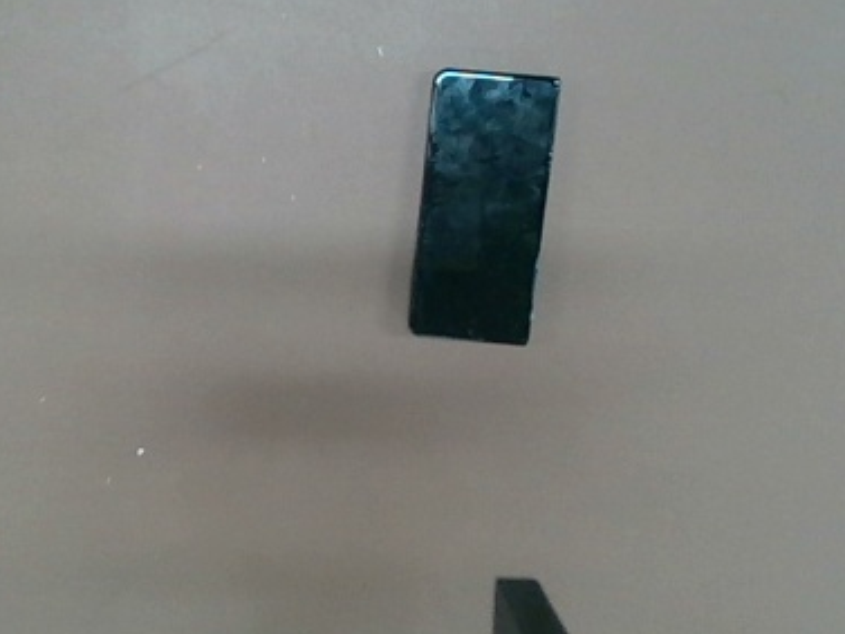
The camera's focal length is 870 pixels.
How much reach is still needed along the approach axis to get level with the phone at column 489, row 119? Still 345 mm.
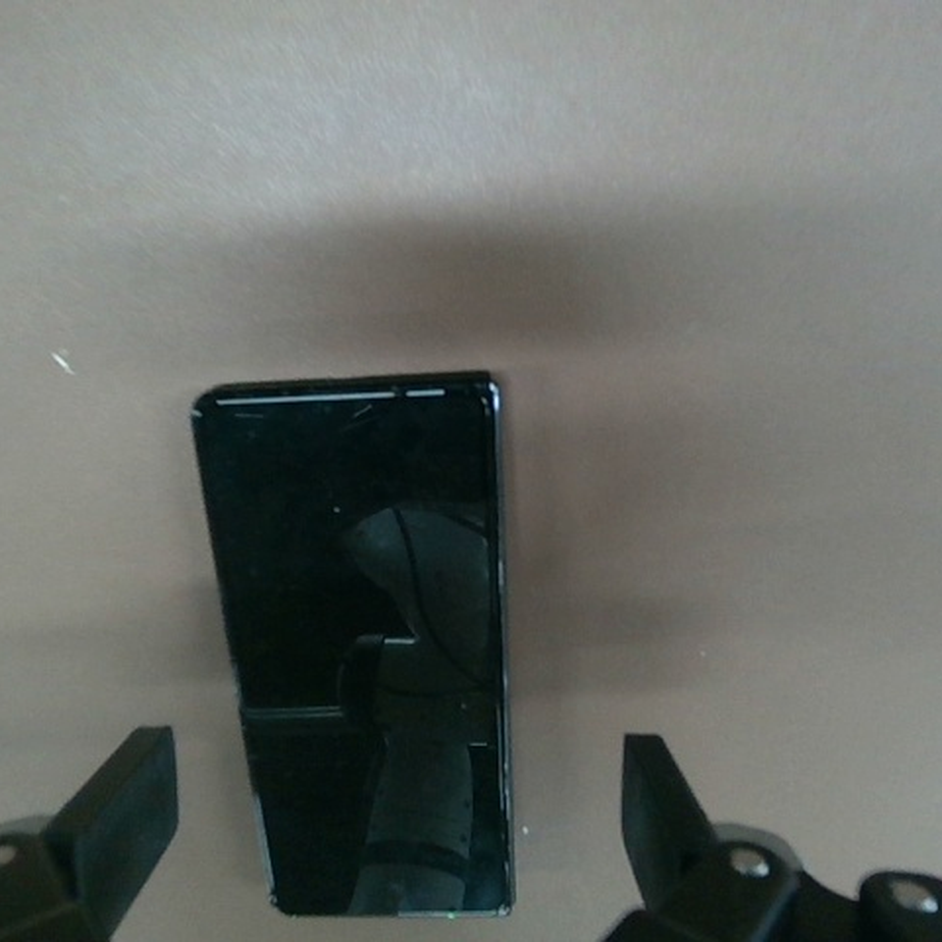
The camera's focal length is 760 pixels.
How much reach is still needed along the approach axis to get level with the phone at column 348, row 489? Still 22 mm.
